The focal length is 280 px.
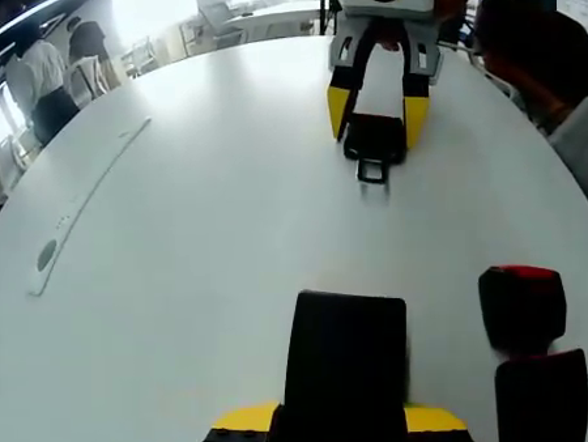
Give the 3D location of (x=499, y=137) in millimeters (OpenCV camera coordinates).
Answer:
(224, -107, 242)

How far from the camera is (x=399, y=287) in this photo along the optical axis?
145mm

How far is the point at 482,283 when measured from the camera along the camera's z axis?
129 mm

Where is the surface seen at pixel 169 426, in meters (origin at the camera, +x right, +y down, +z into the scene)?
(-0.074, 0.106, 0.109)

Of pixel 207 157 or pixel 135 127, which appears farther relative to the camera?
pixel 135 127

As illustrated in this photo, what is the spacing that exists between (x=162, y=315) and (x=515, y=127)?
425 mm

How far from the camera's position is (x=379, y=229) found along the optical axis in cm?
17.4

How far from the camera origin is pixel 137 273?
0.18m

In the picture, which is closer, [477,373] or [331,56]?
[477,373]

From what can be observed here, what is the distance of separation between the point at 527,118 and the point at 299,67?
36.7 centimetres

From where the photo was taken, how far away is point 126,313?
0.16 meters

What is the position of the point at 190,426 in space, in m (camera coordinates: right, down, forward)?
(-0.060, 0.103, 0.109)

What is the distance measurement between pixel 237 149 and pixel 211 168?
31 millimetres

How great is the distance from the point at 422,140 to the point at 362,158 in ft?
0.26

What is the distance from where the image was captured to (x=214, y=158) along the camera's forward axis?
0.25 metres

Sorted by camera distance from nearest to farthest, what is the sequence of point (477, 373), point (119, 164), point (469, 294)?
point (477, 373) < point (469, 294) < point (119, 164)

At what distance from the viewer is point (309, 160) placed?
0.23 m

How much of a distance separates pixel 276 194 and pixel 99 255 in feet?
0.54

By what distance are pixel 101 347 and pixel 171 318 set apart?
66 millimetres

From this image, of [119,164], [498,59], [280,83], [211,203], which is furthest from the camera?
[498,59]

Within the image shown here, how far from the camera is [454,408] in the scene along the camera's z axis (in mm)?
96

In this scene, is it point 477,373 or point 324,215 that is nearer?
point 477,373

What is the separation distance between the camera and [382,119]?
0.22 m
